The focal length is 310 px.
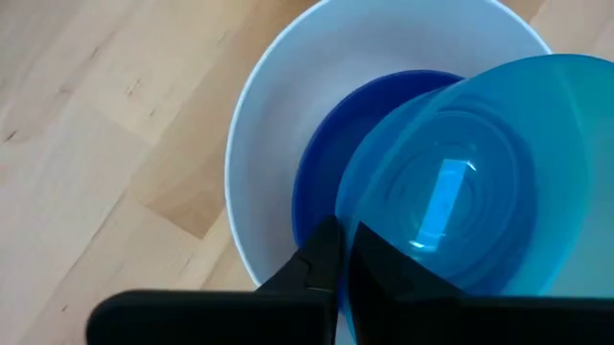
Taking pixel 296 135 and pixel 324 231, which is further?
pixel 296 135

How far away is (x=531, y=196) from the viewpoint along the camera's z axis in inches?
5.35

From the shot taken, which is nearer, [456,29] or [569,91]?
[569,91]

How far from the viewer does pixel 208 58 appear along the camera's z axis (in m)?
0.161

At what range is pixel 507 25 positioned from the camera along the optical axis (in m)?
0.137

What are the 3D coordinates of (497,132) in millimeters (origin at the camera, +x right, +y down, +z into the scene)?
(79, -18, 129)

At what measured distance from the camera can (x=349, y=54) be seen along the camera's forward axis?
149 mm

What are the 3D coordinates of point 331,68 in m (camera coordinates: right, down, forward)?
(0.010, -0.052, 0.150)

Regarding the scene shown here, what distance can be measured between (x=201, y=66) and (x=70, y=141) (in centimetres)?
7.4

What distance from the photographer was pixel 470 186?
0.133 m

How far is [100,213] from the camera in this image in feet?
0.509

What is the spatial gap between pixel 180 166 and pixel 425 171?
0.392ft

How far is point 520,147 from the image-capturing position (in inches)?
5.18

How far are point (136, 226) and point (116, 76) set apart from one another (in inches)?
3.01

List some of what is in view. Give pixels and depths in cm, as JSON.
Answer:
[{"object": "teal-blue bowl", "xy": [451, 193], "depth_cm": 13.2}, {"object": "dark blue bowl", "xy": [321, 158], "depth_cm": 14.1}]

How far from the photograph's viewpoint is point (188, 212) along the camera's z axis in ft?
0.534

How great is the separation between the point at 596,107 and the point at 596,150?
0.019m

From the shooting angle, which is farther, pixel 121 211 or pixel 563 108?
pixel 121 211
